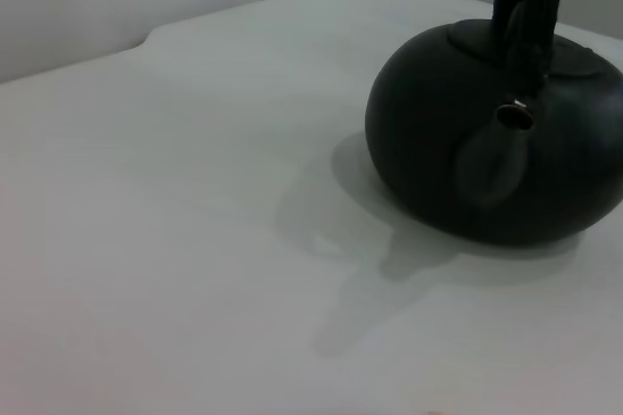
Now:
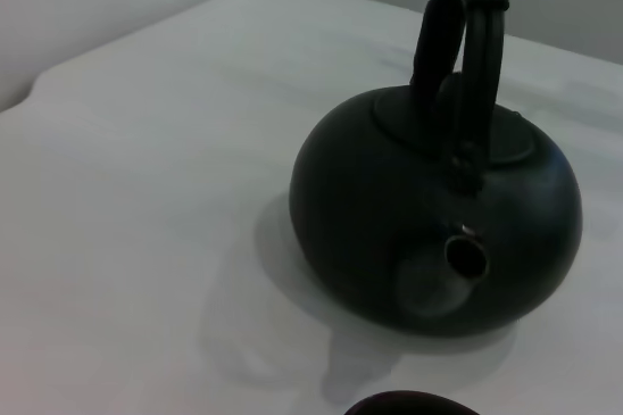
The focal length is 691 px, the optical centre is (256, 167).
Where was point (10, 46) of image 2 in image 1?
[130, 0]
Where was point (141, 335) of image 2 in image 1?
[225, 213]
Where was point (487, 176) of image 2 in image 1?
[548, 80]
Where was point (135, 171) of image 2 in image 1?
[229, 103]
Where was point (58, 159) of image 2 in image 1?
[163, 90]
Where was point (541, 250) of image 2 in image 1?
[598, 155]
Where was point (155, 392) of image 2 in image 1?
[233, 251]
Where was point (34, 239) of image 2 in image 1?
[140, 140]
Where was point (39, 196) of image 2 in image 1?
[145, 112]
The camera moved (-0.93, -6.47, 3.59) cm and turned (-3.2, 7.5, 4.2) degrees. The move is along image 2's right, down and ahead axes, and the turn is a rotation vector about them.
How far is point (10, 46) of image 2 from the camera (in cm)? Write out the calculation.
In image 1: (130, 0)
Lens distortion: small
Without the rotation = (130, 0) rotated by (3.2, -7.5, -4.2) degrees = (17, -34)
Shift in y = -34 − 46 = -80 px
Pixels from centre = -34 − 167 = -201 px
Depth = (focal length × move down − pixels from centre × move ahead) ÷ shift = (691 × (-6.47) − (-201) × 3.59) ÷ (-80) = (-4470.77 − (-721.59)) ÷ (-80) = -3749.18 ÷ (-80) = 46.9 cm
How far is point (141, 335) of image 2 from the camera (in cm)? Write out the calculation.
In image 1: (225, 213)
Lens distortion: small
Without the rotation = (225, 213) rotated by (3.2, -7.5, -4.2) degrees = (136, 180)
Shift in y = 180 − 335 = -155 px
Pixels from centre = 180 − 167 = 13 px
Depth = (focal length × move down − pixels from centre × move ahead) ÷ shift = (691 × (-6.47) − 13 × 3.59) ÷ (-155) = (-4470.77 − 46.67) ÷ (-155) = -4517.44 ÷ (-155) = 29.1 cm
